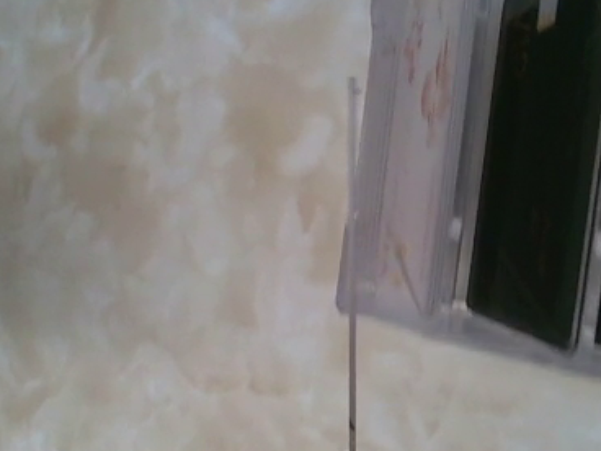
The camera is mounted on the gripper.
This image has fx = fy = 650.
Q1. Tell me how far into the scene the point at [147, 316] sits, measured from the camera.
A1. 27.9 cm.

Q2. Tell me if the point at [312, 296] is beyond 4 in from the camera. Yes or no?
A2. Yes.

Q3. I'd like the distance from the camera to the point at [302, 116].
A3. 23.5 cm.

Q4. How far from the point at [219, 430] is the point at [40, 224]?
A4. 14.9 cm.

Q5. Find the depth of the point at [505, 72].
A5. 15.6 cm.

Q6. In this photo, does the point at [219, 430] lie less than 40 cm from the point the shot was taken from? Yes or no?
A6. Yes.

